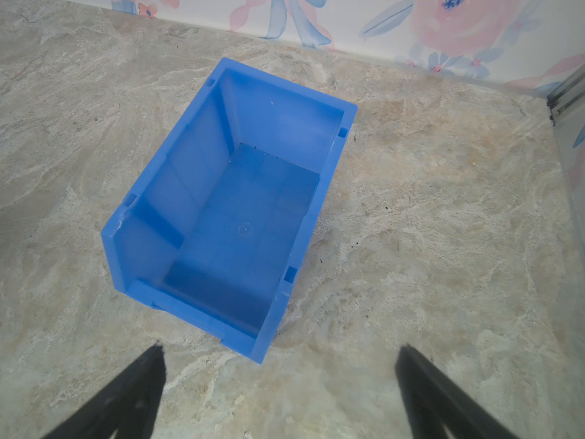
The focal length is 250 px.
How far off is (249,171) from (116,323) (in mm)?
228

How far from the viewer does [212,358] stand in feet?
0.853

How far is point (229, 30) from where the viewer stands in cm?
46.3

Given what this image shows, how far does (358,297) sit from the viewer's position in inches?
11.54

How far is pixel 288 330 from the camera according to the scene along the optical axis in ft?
0.903

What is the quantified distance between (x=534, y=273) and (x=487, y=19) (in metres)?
0.355

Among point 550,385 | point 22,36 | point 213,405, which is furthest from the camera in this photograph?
point 22,36

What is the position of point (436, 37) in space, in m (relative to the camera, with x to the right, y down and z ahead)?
(0.239, -0.284, 0.418)

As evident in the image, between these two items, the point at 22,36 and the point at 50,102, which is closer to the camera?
the point at 50,102

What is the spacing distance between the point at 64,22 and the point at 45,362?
52.3 centimetres

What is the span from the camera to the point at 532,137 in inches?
15.56

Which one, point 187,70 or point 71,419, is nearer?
point 71,419

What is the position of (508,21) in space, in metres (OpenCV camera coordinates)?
(0.327, -0.281, 0.384)

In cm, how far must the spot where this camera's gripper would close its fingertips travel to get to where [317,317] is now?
19.8

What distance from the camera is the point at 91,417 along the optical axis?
60 mm

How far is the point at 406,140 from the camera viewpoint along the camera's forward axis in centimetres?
37.8

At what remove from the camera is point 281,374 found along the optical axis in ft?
0.852

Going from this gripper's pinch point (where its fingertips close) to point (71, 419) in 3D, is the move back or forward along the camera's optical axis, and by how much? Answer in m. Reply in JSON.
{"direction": "back", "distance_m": 0.034}

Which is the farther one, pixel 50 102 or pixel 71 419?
pixel 50 102

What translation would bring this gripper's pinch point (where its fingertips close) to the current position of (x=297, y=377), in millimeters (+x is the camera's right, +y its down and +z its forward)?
(9, 106, 165)

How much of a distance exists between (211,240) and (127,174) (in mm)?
151

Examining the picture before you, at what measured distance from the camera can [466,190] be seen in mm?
354

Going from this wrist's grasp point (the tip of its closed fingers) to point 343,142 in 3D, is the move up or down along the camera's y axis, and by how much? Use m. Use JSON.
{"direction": "up", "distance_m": 0.117}

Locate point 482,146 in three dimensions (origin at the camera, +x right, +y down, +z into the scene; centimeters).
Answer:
(28.7, -10.3, 38.3)

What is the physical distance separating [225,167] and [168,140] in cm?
11.8

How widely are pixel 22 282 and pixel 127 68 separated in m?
0.327

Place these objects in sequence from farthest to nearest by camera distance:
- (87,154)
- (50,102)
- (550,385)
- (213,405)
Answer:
(50,102) > (87,154) > (550,385) > (213,405)
